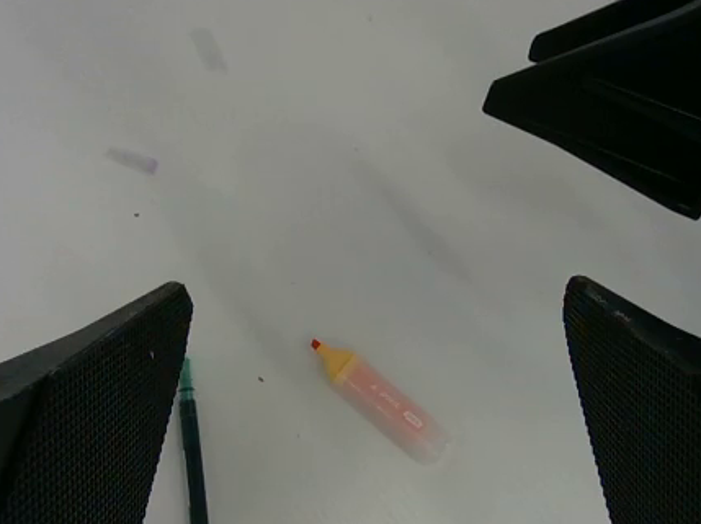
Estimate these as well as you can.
left or right: which way does the dark green pen at (190,418) go to reach the orange pen at (360,382)?
=> right
After a forward step of 30 mm, would the gripper's fingertips sit beyond the dark green pen at (190,418)?
=> no
